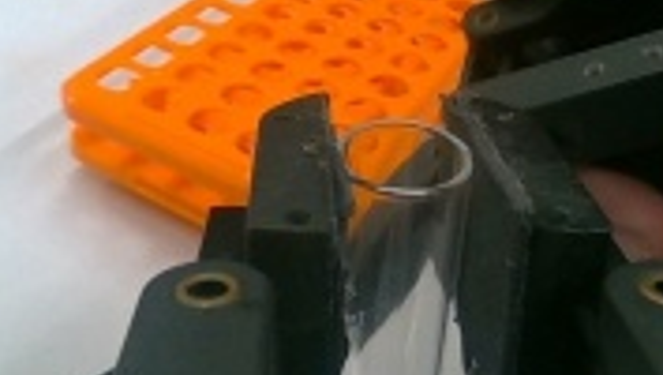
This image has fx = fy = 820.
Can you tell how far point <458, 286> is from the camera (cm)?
9.9 centimetres
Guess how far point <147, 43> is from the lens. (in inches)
13.6 inches
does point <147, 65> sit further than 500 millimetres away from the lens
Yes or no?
no
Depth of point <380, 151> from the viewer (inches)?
4.2 inches
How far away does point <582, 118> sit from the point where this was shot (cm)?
14.1 centimetres
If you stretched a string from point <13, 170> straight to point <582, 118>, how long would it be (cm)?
27.1 centimetres
